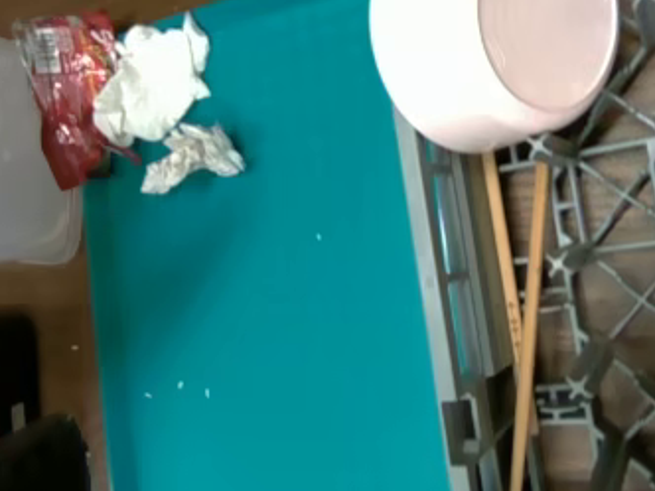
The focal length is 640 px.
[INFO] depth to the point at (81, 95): 19 in
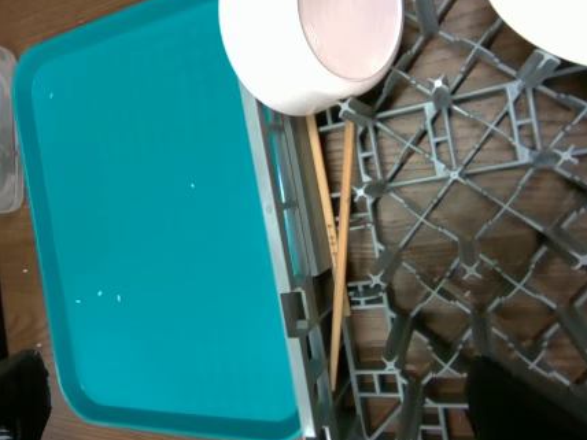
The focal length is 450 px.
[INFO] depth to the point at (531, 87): 12 in
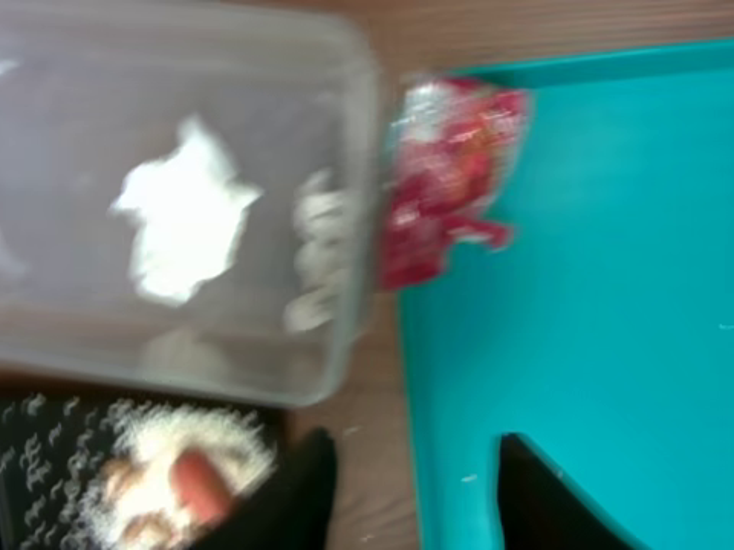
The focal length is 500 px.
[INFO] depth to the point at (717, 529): 13 in
